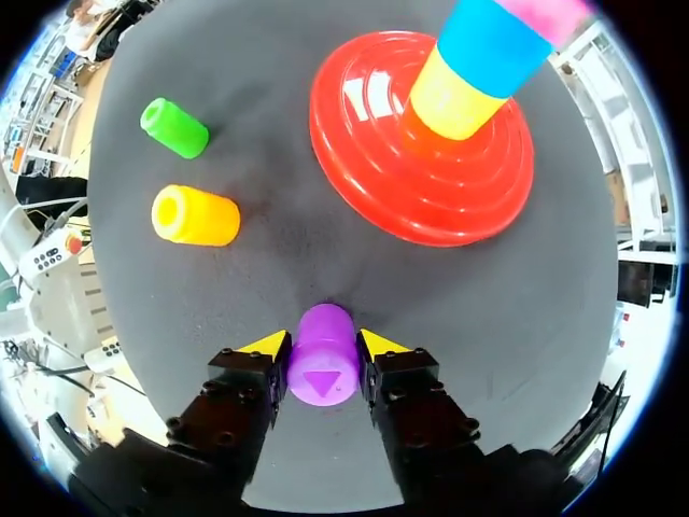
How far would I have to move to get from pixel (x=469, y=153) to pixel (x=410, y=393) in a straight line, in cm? 12.8 cm
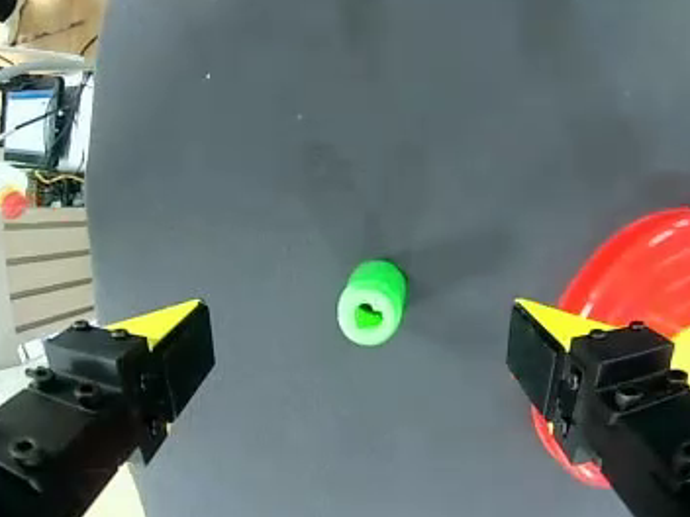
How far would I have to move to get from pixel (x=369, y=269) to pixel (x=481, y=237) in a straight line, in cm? 5.7 cm
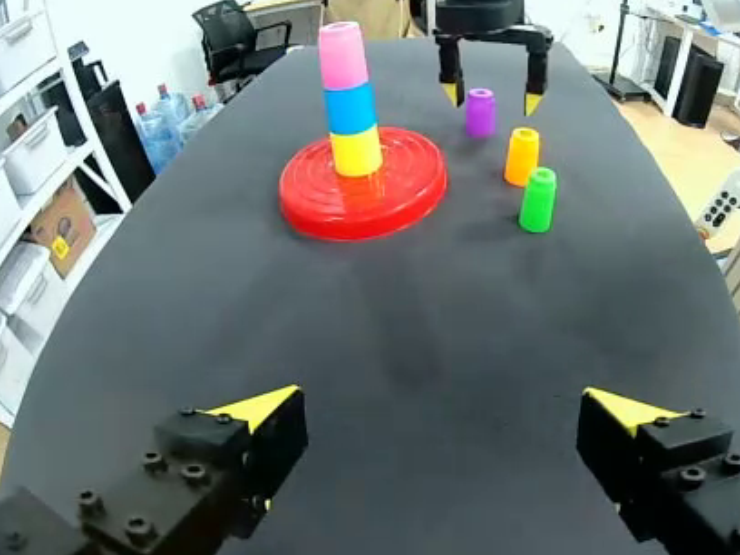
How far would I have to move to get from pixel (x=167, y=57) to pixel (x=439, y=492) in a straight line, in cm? 315.7 cm
